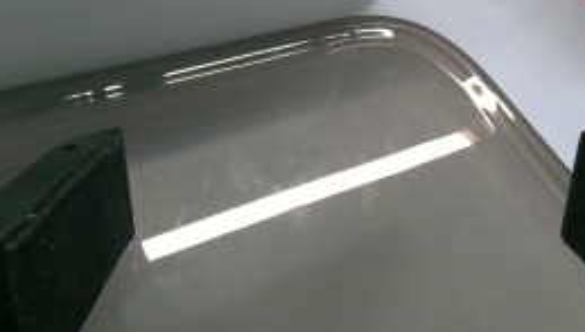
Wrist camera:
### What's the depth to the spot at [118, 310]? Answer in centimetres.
10.5

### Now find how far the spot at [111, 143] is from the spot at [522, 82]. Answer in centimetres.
15.1

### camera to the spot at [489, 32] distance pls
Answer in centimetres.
18.9

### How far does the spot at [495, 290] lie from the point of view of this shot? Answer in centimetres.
12.7

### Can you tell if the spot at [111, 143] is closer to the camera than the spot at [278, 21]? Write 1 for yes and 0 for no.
1

